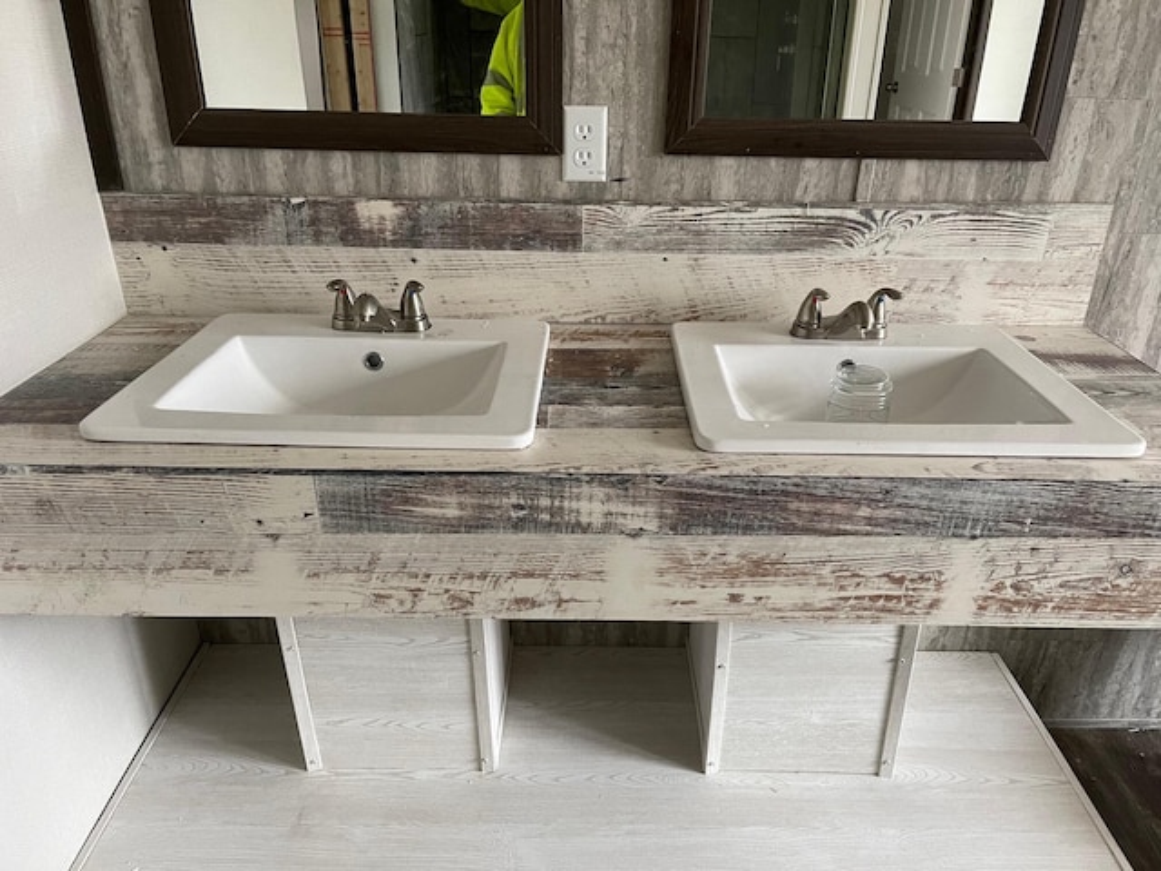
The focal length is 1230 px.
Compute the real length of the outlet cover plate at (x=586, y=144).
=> 0.1 m
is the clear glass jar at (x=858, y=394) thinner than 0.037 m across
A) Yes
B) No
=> B)
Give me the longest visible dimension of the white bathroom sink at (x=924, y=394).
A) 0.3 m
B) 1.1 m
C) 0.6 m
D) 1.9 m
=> C)
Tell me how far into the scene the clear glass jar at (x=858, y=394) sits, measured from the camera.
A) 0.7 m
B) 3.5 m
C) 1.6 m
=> C)
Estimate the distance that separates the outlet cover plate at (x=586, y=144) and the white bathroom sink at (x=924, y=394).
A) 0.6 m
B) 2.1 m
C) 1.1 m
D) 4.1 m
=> A)
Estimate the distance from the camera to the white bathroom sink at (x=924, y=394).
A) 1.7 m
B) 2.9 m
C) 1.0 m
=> A)
